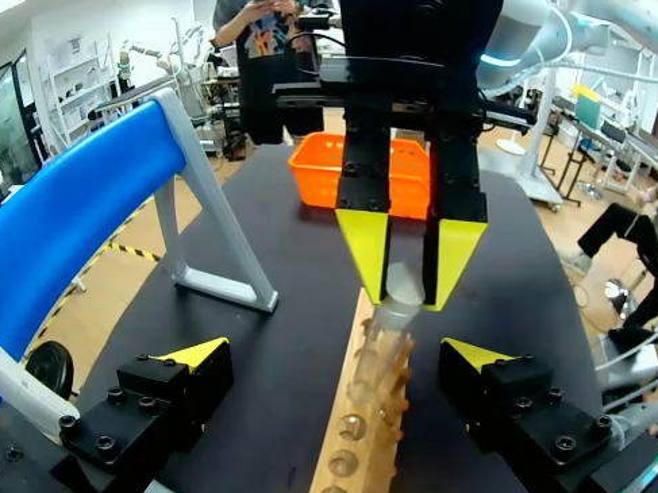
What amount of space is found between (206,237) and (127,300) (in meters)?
1.23

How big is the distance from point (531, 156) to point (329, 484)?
2608 millimetres

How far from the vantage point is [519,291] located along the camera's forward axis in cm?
36.8

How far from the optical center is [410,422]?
0.25m

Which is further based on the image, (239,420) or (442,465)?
(239,420)

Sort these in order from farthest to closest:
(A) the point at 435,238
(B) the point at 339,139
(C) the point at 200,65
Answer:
(C) the point at 200,65
(B) the point at 339,139
(A) the point at 435,238

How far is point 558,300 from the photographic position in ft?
1.13

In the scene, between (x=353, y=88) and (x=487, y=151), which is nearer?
(x=353, y=88)

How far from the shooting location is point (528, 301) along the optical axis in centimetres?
35.2

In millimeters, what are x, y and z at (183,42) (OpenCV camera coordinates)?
(-1615, -2219, 2247)

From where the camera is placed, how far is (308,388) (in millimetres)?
284

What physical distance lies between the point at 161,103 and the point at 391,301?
235 millimetres

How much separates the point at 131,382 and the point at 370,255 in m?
0.09

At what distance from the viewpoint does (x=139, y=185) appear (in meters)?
0.18

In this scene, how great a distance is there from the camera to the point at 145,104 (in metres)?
0.18

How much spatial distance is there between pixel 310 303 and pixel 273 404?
0.463 ft

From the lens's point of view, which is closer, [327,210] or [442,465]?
[442,465]

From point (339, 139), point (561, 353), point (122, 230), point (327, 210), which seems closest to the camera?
point (561, 353)

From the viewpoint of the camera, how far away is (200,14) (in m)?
3.95

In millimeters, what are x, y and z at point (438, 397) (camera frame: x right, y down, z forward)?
(119, 167, 268)

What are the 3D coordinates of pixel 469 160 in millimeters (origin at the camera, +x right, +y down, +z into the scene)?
(62, -38, 112)

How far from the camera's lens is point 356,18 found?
0.300ft

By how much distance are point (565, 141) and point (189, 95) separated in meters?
5.06
